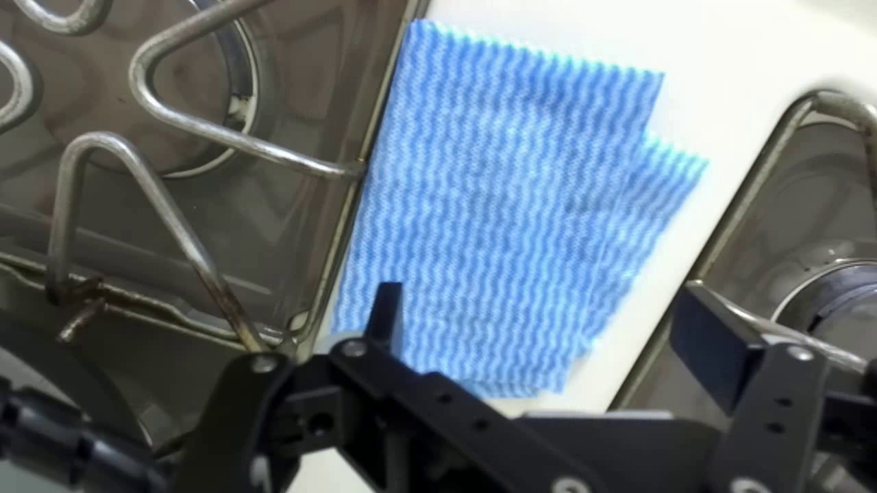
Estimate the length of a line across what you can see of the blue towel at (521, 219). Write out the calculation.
Real span ≈ 14.2 cm
Opposite edges: (366, 178), (648, 254)
Apparent span = √((648 - 366)² + (254 - 178)²) = 292 px
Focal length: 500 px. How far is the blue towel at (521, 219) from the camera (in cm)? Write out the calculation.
Distance = focal length × real span / apparent span = 500 × 14.2 / 292 = 24.3 cm
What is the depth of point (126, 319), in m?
0.28
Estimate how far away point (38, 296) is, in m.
0.25
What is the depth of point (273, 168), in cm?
25.3
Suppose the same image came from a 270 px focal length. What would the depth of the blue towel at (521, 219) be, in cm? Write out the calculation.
Distance = focal length × real span / apparent span = 270 × 14.2 / 292 = 13.1 cm
